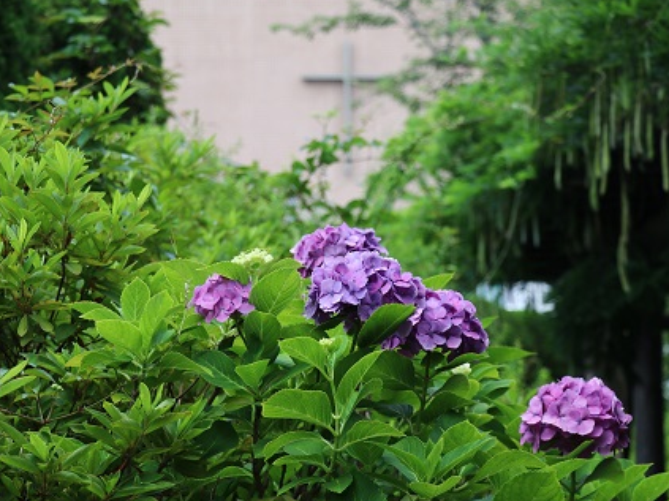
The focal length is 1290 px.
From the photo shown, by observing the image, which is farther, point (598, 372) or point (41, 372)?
point (598, 372)

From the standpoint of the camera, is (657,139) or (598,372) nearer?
(657,139)

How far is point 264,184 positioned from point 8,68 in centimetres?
134

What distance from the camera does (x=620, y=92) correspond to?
19.1ft

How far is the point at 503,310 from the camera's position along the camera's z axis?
8.91 m

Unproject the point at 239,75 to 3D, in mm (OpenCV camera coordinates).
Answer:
(-1429, -2643, 19471)

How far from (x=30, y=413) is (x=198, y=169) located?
69.0 inches

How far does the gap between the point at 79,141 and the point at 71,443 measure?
123cm

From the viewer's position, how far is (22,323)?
2.29 m

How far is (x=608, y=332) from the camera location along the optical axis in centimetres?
821

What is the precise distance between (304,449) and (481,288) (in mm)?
6792

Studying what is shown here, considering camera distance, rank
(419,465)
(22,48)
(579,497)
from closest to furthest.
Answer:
(419,465) < (579,497) < (22,48)

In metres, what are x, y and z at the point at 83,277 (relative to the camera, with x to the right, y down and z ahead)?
(-0.49, 0.05, 2.49)

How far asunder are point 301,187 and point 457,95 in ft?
9.64

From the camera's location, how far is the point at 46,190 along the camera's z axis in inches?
92.5

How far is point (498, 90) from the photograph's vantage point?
297 inches

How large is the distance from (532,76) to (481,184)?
4.20 feet

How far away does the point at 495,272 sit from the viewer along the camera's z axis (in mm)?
8591

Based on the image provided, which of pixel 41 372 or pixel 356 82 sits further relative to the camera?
pixel 356 82

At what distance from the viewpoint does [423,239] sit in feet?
26.7

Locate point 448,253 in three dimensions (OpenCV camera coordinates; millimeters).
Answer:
(748, 21, 8468)

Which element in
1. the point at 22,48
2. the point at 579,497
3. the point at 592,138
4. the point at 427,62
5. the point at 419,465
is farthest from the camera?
the point at 427,62

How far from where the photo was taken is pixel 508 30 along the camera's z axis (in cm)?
672
